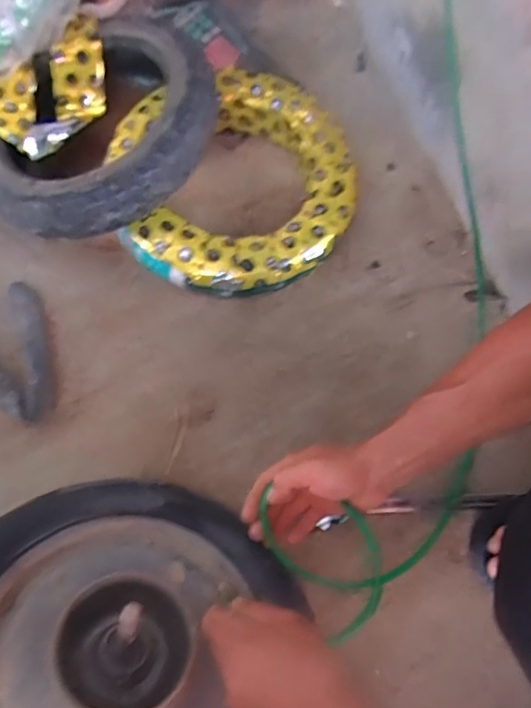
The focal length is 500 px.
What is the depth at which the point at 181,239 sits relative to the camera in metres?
0.697

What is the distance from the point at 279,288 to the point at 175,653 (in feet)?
1.584

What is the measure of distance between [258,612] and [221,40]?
95.6 centimetres

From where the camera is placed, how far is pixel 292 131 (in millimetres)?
821

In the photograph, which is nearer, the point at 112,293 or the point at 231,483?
the point at 231,483

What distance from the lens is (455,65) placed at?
2.477 ft

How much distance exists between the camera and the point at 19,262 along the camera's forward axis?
0.723 m

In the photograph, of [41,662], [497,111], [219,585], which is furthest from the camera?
[497,111]

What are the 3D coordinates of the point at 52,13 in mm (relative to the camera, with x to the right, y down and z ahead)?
(-306, -484, 730)

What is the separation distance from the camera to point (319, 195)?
75.4 cm

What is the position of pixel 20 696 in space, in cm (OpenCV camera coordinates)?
(-20.3, 28.2, 38.1)

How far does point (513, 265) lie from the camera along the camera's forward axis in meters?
0.691

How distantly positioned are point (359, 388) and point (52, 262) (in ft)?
1.598

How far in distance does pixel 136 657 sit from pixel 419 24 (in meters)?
0.879

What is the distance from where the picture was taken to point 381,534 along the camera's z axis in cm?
62.0

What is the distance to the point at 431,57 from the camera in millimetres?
783

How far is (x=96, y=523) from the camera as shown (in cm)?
50.7

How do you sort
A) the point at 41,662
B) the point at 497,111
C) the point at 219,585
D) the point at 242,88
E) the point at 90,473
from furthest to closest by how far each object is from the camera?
the point at 242,88
the point at 497,111
the point at 90,473
the point at 219,585
the point at 41,662

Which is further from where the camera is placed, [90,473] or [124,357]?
[124,357]

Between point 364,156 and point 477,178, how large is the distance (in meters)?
0.293

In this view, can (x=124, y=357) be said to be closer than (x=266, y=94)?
Yes

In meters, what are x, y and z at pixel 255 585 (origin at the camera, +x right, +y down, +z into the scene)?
(-0.011, 0.241, 0.504)

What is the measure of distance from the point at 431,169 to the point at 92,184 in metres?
0.569
